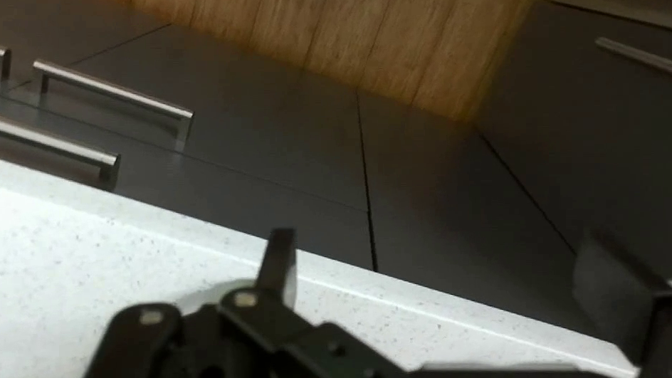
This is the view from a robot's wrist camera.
Question: Which of these two is further from the camera: the point at column 621, row 34, the point at column 542, row 347? Answer in a sentence.
Answer: When the point at column 621, row 34 and the point at column 542, row 347 are compared by camera distance, the farther is the point at column 621, row 34.

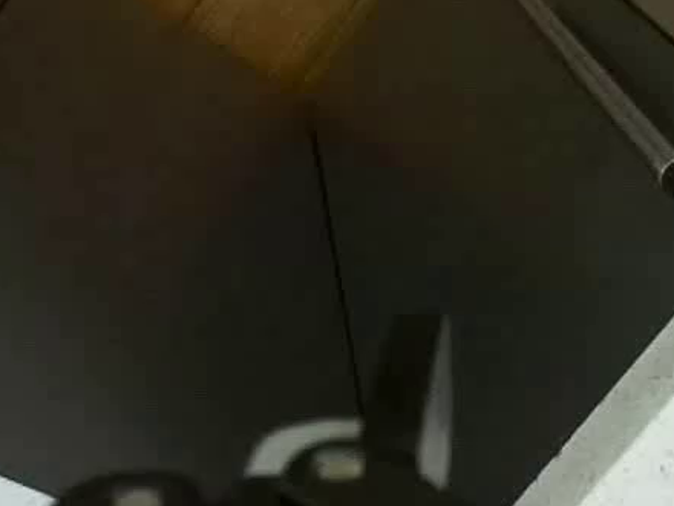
Question: Which of these two is further from the camera: the point at column 57, row 295, the point at column 322, row 492? Answer in a sentence.
Answer: When the point at column 57, row 295 and the point at column 322, row 492 are compared by camera distance, the farther is the point at column 57, row 295.

